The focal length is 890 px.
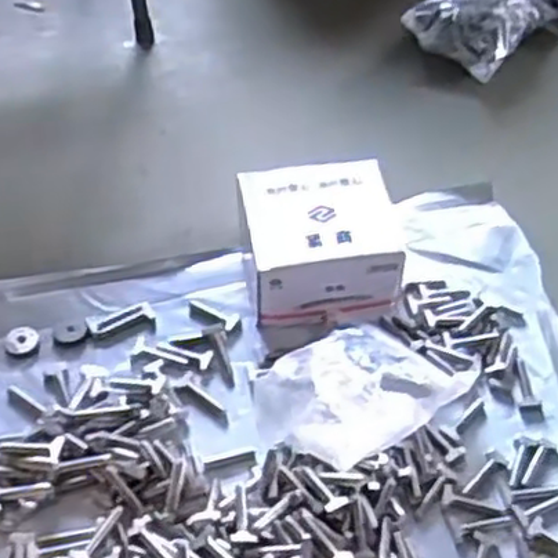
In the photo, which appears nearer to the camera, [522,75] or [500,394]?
[500,394]

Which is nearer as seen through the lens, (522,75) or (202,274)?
(202,274)

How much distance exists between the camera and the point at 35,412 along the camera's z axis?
2.701 feet

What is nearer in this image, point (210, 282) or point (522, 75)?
point (210, 282)

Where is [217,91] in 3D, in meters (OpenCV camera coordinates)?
(-0.078, -0.240, 1.155)

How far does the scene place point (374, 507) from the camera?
73.6 cm

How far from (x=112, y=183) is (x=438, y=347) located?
15.99 inches

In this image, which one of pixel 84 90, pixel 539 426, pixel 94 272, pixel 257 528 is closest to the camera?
pixel 257 528

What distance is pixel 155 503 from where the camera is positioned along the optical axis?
29.90 inches

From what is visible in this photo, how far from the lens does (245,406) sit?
2.707 feet

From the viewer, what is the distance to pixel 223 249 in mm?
954

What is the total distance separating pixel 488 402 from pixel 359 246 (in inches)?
7.59

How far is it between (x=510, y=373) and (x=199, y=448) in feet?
0.994

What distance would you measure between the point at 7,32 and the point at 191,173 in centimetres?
34.6

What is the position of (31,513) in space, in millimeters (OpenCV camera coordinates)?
(-204, 195, 759)

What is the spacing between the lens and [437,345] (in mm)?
862

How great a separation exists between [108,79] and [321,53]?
11.71 inches

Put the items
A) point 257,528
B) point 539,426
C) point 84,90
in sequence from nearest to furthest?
point 257,528 → point 539,426 → point 84,90

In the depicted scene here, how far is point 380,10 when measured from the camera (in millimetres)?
1264

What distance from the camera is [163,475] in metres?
0.761

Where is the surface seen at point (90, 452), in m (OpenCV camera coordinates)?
(-0.160, 0.148, 0.775)

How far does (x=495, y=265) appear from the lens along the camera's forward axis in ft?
3.047

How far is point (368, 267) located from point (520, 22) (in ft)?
1.625
